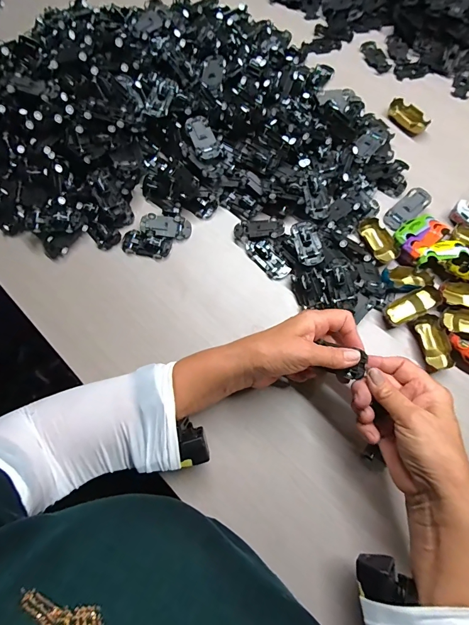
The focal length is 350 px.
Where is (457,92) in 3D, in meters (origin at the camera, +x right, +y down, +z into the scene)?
(0.344, -0.340, 0.538)

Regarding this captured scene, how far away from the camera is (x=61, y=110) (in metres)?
0.43

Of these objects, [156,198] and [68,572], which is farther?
[156,198]

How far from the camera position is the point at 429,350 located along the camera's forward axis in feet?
1.35

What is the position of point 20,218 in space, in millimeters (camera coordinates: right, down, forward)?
(-291, -128, 475)

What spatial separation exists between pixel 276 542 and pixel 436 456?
18.5cm

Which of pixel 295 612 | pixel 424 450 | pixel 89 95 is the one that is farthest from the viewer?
pixel 89 95

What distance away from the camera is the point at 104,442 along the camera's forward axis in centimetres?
33.2

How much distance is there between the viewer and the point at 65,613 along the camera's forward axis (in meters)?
0.17

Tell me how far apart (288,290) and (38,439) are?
31.3 cm

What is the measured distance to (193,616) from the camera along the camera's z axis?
7.88 inches

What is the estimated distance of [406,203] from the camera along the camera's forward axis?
0.46 m

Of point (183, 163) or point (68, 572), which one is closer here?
point (68, 572)

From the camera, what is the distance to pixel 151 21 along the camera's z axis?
1.592 ft

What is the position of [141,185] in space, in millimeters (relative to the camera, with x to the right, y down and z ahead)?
(-130, -179, 489)

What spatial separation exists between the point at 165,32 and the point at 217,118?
160 mm

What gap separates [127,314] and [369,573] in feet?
1.19

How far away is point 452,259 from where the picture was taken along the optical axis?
16.82 inches

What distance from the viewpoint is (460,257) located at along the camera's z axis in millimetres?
427

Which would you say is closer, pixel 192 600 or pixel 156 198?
pixel 192 600

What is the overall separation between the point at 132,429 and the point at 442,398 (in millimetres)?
283

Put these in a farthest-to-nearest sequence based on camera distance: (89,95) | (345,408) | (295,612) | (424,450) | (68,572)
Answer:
(89,95) > (345,408) > (424,450) > (295,612) > (68,572)

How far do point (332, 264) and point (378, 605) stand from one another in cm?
32.9
